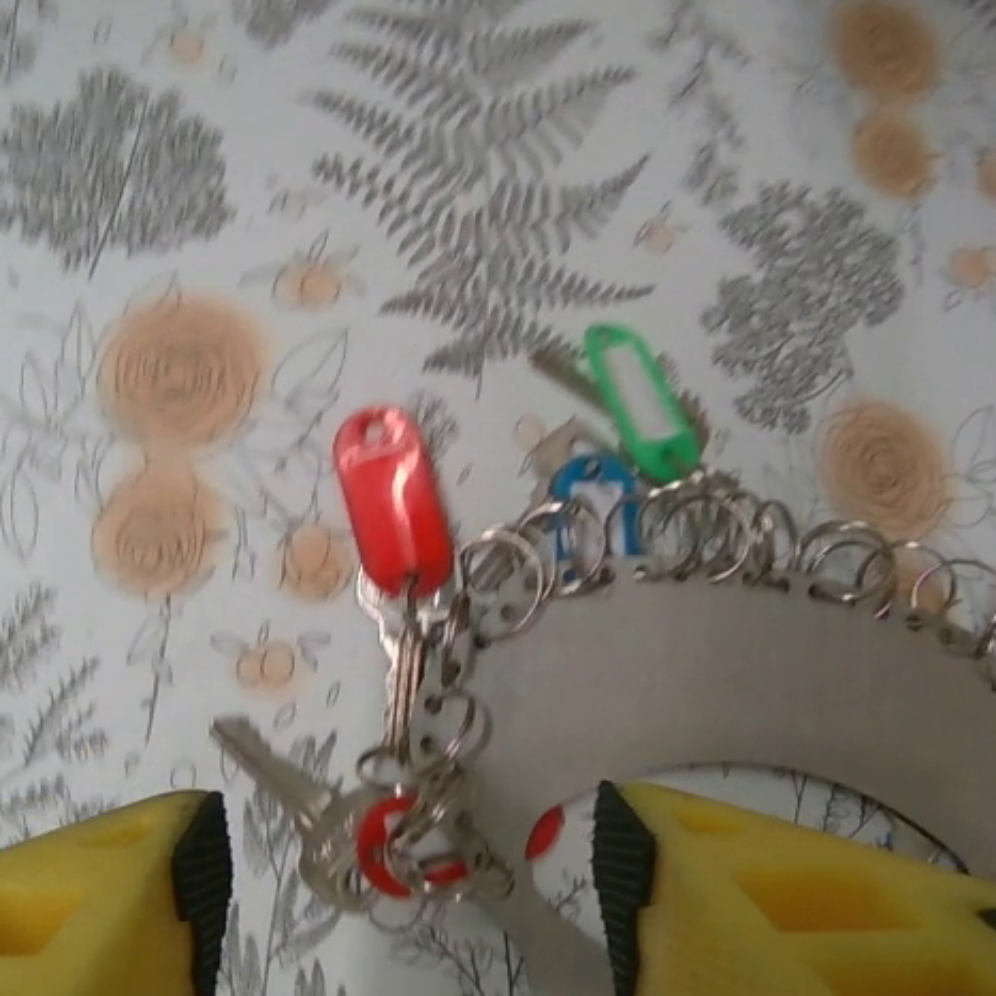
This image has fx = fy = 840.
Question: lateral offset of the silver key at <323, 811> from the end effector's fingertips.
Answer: 19 mm to the left.

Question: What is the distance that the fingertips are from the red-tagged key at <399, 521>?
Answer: Approximately 110 mm.

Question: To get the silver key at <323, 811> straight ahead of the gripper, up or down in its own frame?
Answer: Down.

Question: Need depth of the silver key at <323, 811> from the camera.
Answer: Approximately 188 mm.

